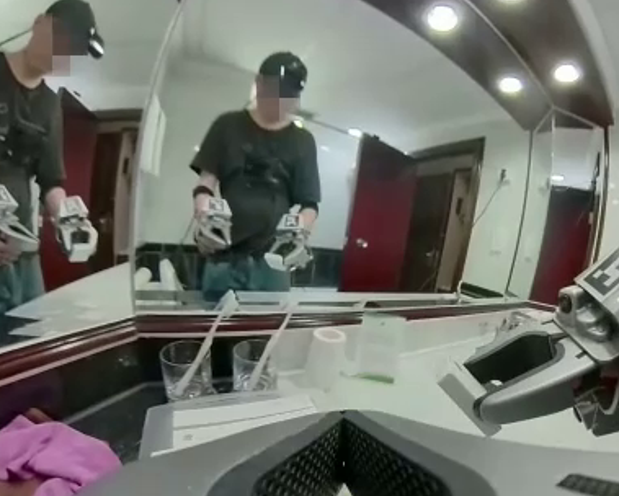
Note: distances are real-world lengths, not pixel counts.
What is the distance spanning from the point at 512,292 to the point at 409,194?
48.95 inches

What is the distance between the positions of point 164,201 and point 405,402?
5.716ft

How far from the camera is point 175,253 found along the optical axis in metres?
1.63

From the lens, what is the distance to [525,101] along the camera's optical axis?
37.65 inches

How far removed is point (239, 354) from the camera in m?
0.38

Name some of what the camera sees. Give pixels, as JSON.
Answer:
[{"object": "pink cloth", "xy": [43, 459]}]

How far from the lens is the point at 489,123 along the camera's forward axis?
1.44 metres

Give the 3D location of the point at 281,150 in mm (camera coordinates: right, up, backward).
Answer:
(-121, 414, -1041)

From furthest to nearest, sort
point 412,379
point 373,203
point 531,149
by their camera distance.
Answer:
1. point 373,203
2. point 531,149
3. point 412,379

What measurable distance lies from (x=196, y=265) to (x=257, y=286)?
0.83m

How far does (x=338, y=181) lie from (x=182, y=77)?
147.8cm

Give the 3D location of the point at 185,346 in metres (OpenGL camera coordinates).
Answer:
(-0.206, -0.155, -0.364)

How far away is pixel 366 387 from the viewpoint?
433mm

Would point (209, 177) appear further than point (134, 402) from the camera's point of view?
Yes

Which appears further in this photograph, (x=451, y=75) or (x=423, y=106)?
(x=423, y=106)

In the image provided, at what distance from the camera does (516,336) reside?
185 mm

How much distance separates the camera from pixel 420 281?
7.472 ft

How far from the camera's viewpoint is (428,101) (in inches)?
62.21
